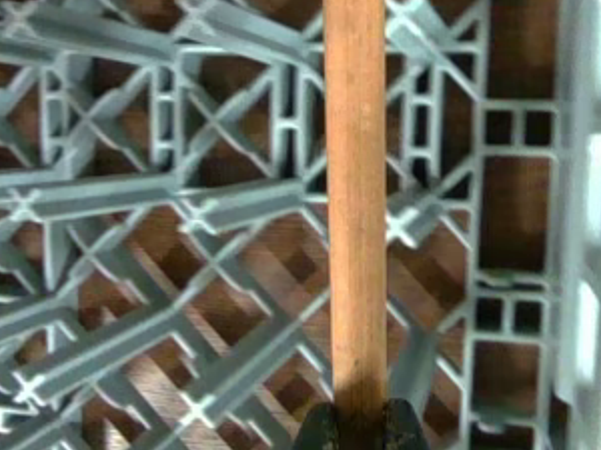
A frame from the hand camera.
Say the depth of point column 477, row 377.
243 millimetres.

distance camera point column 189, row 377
288 millimetres.

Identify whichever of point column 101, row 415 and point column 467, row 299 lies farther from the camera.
Point column 101, row 415.

